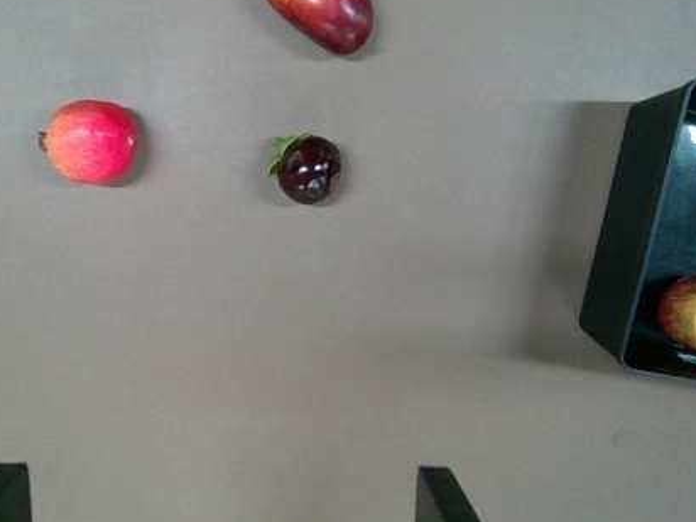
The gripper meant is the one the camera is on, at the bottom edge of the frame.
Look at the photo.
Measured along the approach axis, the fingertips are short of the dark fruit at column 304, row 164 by 41.8 cm.
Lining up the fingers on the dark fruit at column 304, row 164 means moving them 4.5 cm right and 10.2 cm up.
